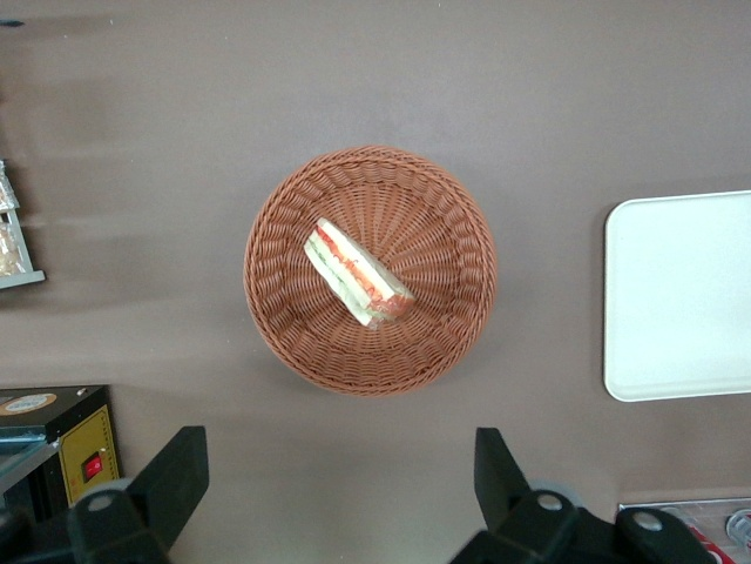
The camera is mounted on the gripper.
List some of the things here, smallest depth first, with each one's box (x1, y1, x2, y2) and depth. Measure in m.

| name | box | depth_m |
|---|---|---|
| wrapped sandwich | [304, 217, 414, 328] | 0.464 |
| black and yellow machine | [0, 385, 121, 522] | 0.505 |
| clear plastic package | [0, 160, 19, 212] | 0.539 |
| light blue rack | [0, 160, 45, 289] | 0.545 |
| clear plastic package | [0, 223, 26, 276] | 0.549 |
| brown wicker basket | [244, 146, 496, 396] | 0.553 |
| white tray | [604, 190, 751, 402] | 0.585 |
| clear plastic package | [618, 497, 751, 564] | 0.632 |

